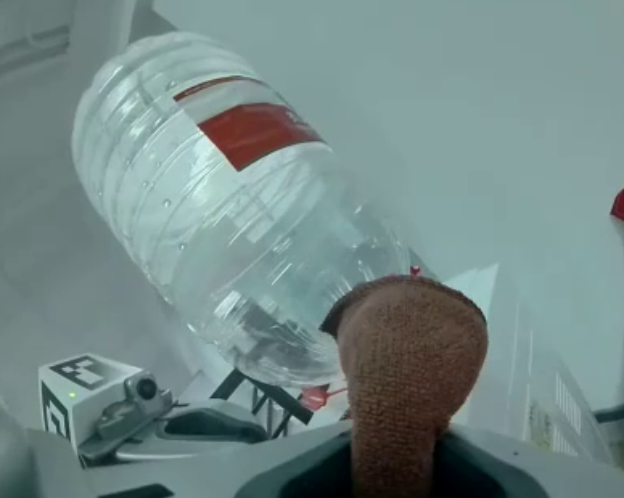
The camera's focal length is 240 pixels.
Of point 573,204 and point 414,77, the one nearer the lens is point 573,204.
The distance between the lens and point 494,463 is 3.8 cm.
The camera sees point 554,129 at a depth of 25.4 cm.
Between point 296,105 and point 502,174, the nearer to the camera turns out to be point 502,174.
